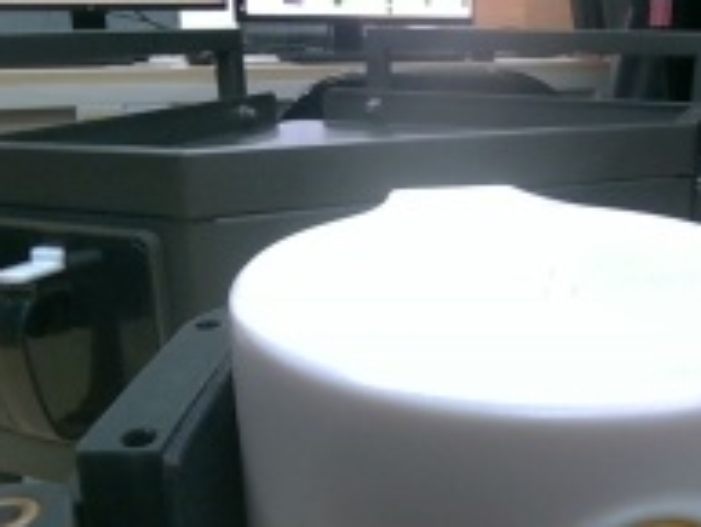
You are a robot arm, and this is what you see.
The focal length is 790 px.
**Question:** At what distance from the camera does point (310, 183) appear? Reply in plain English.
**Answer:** Point (310, 183) appears at a camera distance of 0.243 metres.

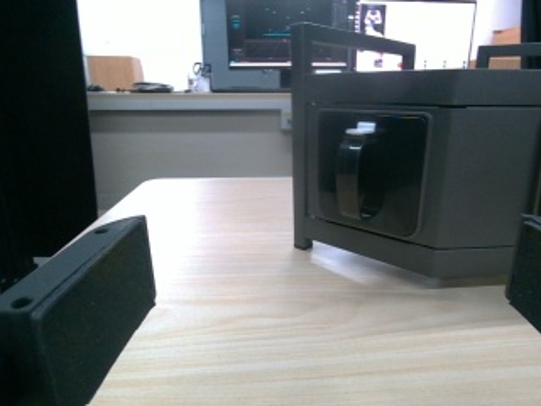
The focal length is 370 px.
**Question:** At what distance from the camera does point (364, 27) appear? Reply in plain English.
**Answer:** Point (364, 27) appears at a camera distance of 1.779 metres.

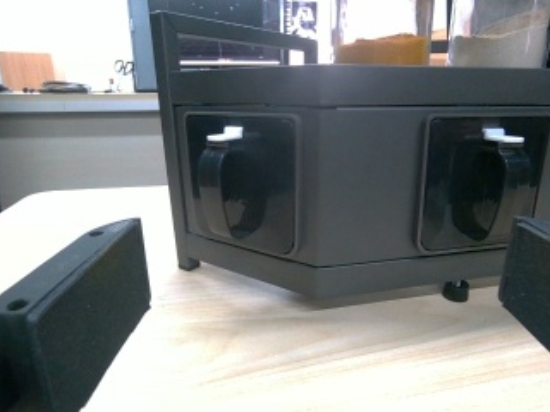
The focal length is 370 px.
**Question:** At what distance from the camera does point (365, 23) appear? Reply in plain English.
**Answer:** Point (365, 23) appears at a camera distance of 0.242 metres.

